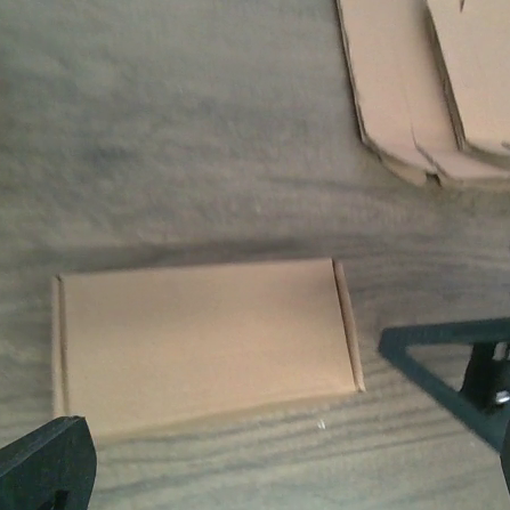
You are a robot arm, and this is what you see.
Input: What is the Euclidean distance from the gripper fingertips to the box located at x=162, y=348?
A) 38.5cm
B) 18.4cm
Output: B
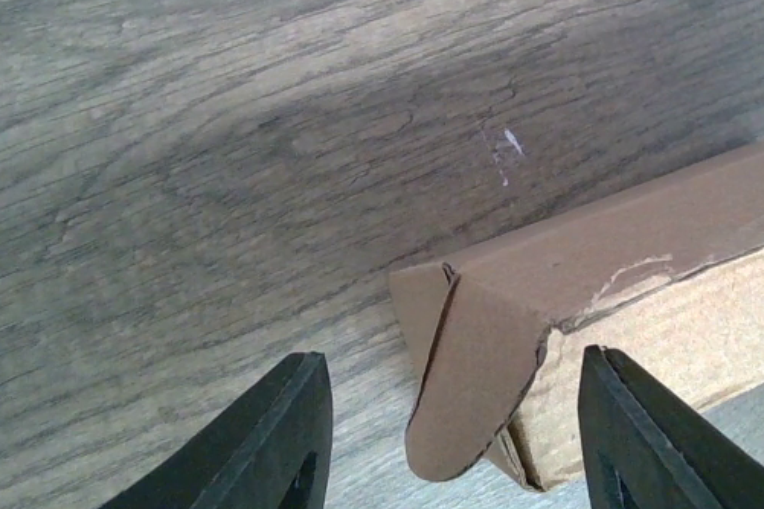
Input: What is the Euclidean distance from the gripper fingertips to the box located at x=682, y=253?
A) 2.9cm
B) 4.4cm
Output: B
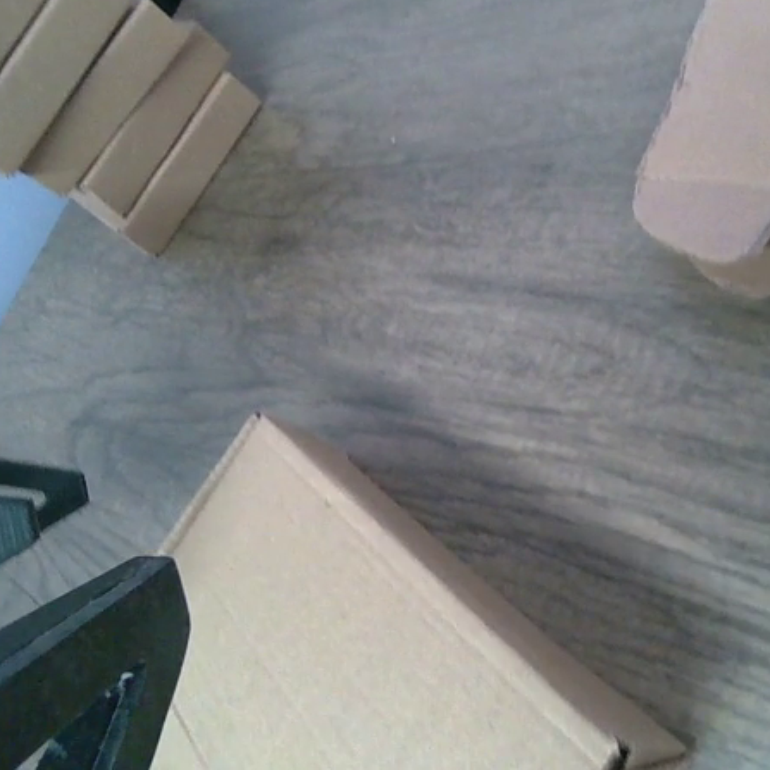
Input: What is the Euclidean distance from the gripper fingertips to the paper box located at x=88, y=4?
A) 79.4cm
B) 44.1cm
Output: B
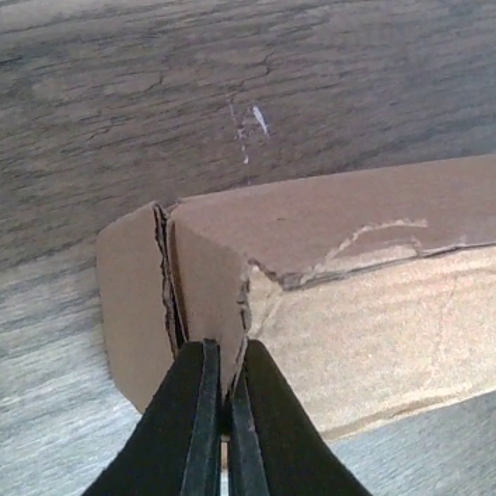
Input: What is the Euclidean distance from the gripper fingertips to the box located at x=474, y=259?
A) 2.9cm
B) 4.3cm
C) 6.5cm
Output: C
